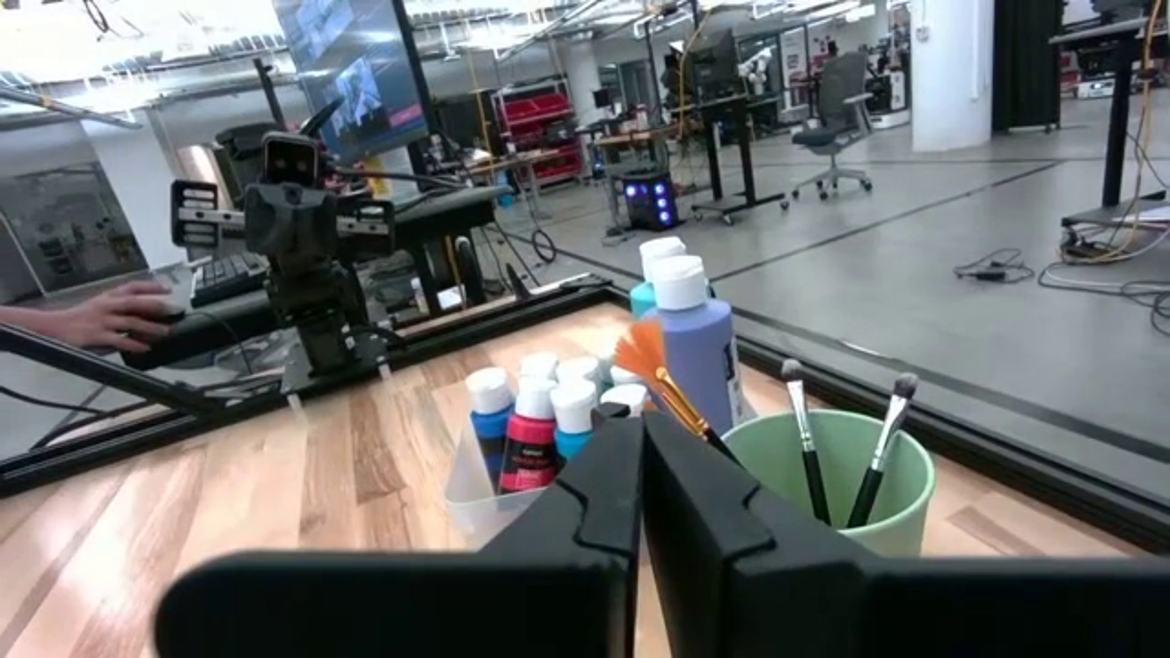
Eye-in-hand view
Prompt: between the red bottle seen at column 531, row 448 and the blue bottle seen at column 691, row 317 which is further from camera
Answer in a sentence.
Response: The red bottle is the more distant one.

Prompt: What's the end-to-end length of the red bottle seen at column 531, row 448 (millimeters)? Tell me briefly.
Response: Estimated 66 millimeters.

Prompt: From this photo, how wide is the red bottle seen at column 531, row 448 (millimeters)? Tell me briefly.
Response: 29 millimeters wide.

